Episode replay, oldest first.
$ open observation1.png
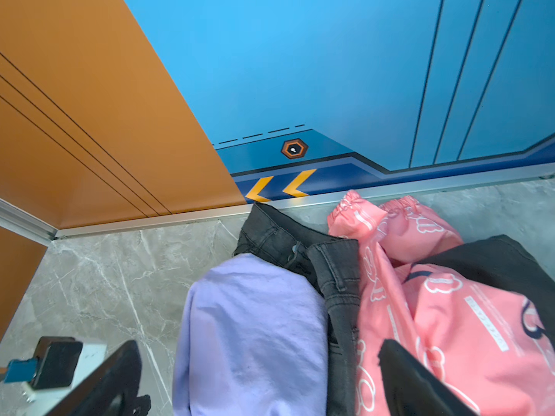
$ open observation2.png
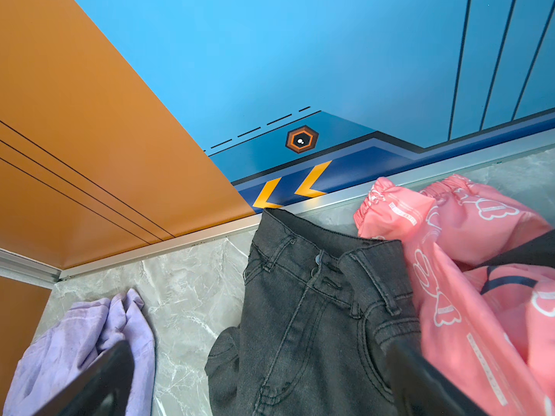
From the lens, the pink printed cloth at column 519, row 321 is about 17.3 cm away.
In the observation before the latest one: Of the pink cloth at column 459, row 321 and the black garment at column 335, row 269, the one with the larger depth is the black garment.
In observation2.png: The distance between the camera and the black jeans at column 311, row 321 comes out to 31.1 cm.
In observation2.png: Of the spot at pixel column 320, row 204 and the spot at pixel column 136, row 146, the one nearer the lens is the spot at pixel column 136, row 146.
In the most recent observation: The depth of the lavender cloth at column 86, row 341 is 45.0 cm.
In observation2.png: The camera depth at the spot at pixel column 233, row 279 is 42.9 cm.
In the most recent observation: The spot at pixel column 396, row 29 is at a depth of 26.1 cm.
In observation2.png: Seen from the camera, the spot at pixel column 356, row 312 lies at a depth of 30.2 cm.
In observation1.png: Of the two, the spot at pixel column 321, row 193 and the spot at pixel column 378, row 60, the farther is the spot at pixel column 321, row 193.
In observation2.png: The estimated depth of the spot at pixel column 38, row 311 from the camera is 63.3 cm.
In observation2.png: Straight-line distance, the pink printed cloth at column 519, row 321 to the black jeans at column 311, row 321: 18.6 cm.
